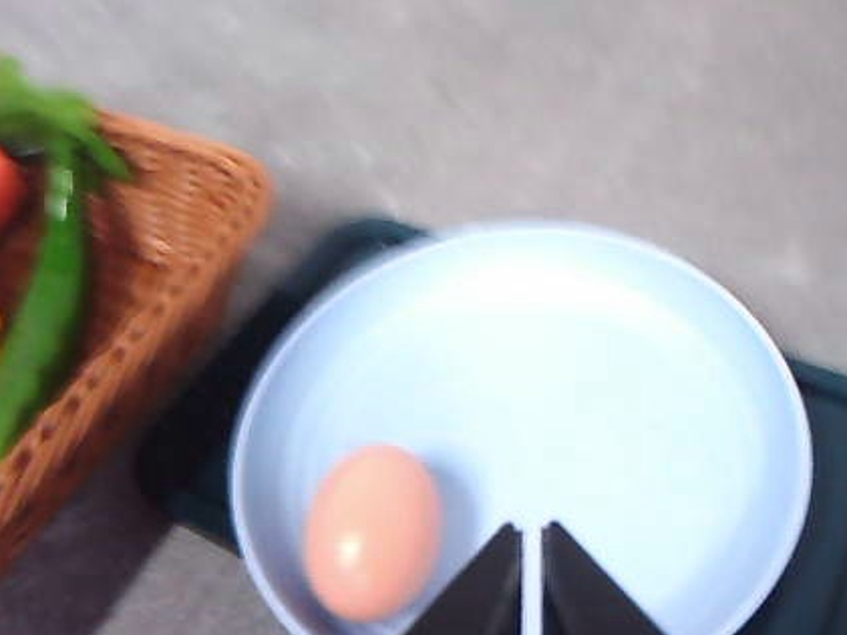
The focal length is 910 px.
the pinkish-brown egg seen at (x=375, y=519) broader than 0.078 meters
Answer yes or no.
No.

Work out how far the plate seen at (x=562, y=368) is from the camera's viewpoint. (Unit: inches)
It's about 14.2 inches away.

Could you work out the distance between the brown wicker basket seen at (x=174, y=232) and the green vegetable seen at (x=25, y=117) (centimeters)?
~7.4 centimeters

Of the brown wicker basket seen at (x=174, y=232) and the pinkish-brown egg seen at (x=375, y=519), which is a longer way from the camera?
That's the brown wicker basket.

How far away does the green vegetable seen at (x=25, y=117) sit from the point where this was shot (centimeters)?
I'd estimate 38.2 centimeters.

